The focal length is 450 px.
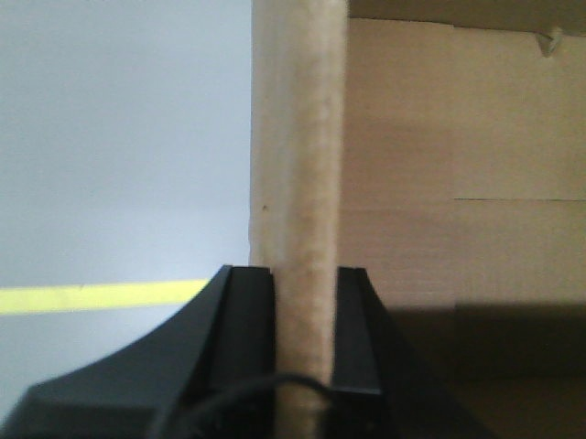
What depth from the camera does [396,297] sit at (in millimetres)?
301

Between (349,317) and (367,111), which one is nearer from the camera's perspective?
(349,317)

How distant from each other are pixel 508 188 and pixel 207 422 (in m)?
0.317

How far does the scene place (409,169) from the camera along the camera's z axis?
0.312 meters

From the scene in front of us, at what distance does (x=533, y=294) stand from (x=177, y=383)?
0.323m

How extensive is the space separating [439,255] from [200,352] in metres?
0.274

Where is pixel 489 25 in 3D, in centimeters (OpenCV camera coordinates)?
(14.8, -12.5, 32.4)

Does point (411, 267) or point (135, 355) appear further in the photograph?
point (411, 267)

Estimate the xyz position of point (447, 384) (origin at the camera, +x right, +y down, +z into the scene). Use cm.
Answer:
(11.3, 12.7, 31.2)

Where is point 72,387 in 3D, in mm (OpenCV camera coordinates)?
(-27, 24, 59)

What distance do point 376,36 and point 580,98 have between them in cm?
14.8

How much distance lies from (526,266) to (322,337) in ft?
0.991

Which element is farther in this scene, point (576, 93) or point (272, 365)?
point (576, 93)

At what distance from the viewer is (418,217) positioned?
12.23 inches

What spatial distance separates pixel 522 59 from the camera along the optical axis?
338 mm

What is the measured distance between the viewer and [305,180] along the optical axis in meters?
0.076

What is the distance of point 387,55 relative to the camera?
32.1cm

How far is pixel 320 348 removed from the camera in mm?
75

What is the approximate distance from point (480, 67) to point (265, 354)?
317mm

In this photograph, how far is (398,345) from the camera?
0.080 metres

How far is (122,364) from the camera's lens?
6.6 cm
